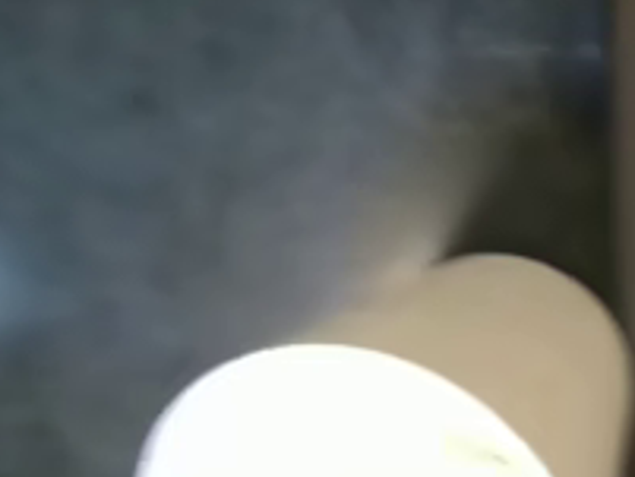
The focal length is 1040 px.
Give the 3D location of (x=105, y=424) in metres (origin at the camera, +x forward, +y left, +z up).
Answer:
(0.290, 0.054, -0.050)

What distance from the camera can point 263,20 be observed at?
9.26 inches

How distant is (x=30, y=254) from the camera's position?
283 millimetres

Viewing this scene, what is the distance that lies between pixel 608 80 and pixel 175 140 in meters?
0.102

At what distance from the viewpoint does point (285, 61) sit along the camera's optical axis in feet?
0.772

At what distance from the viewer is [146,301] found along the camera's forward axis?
0.272 m

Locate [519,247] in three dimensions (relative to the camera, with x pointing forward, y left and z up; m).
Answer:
(0.223, -0.044, -0.002)

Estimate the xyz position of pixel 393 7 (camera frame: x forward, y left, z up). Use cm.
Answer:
(22.1, -1.7, 4.7)

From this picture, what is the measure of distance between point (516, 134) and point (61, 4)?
109 mm

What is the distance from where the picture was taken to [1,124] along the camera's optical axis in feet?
0.900

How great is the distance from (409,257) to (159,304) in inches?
2.71

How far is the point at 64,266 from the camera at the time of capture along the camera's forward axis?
280mm

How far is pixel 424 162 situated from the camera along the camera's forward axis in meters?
0.227

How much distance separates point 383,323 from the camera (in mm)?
166

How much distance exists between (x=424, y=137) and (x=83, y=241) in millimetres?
95

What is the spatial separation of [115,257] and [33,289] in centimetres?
2.8

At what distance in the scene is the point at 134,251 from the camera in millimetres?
268
